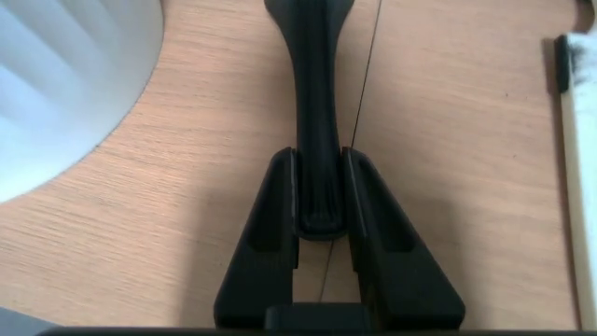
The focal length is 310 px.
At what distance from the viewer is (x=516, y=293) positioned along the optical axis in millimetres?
131

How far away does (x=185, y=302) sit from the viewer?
13.6 centimetres

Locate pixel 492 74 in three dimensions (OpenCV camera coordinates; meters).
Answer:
(0.106, -0.050, 0.163)

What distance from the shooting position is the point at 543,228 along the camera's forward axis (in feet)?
0.453

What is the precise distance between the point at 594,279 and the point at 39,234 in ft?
0.794

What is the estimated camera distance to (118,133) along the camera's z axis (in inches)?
6.31

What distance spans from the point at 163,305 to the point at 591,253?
0.594ft

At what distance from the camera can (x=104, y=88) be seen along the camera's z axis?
0.465 feet

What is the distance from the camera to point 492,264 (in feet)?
0.439

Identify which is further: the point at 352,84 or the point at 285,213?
the point at 352,84

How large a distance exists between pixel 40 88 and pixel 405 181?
0.160 meters

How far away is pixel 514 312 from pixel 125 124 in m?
0.206

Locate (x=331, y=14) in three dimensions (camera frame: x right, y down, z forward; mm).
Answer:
(18, -77, 154)

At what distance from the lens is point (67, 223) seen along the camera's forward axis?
5.71 inches

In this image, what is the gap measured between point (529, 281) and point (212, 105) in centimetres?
17.4

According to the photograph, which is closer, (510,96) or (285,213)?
(285,213)

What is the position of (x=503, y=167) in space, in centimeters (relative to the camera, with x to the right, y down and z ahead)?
(10.2, 0.0, 15.0)

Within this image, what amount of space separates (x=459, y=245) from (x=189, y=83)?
0.529 ft

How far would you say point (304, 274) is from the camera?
136 millimetres

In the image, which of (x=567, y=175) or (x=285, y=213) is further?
(x=567, y=175)

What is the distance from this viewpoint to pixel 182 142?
160 millimetres
